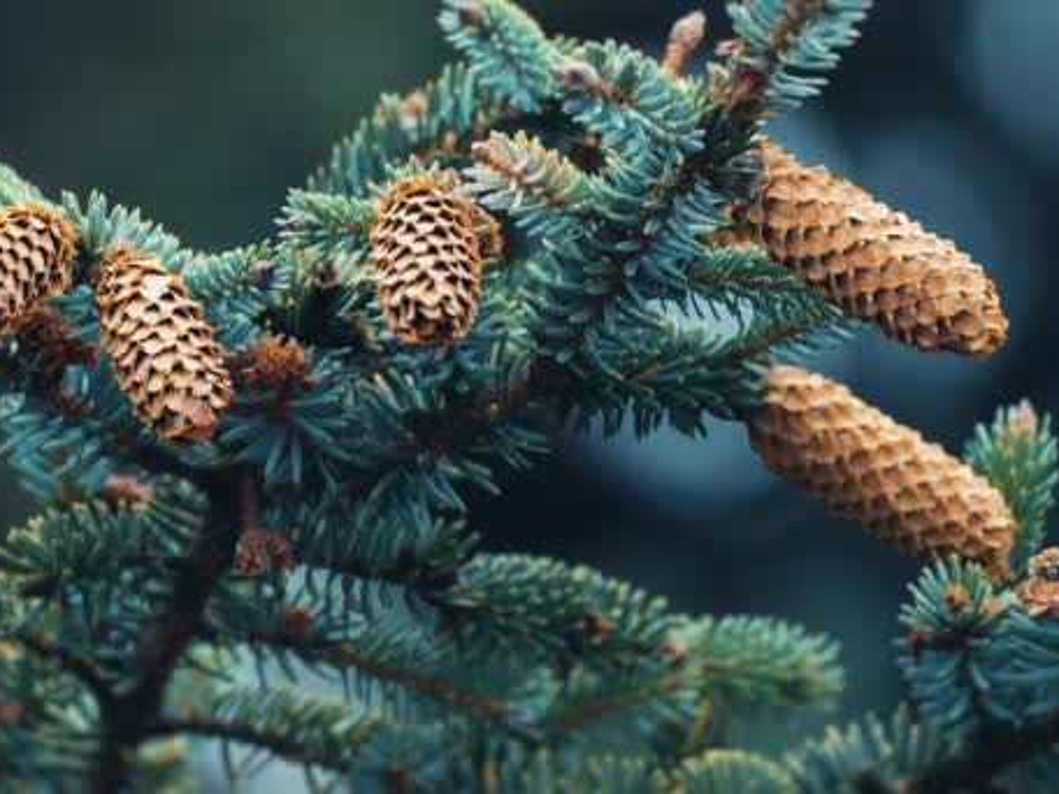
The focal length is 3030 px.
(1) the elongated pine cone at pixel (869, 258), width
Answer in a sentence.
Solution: Measured across, the elongated pine cone at pixel (869, 258) comes to 3.1 centimetres.
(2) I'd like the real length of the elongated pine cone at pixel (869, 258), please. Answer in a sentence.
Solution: Tip to tip, the elongated pine cone at pixel (869, 258) measures about 8.0 centimetres.
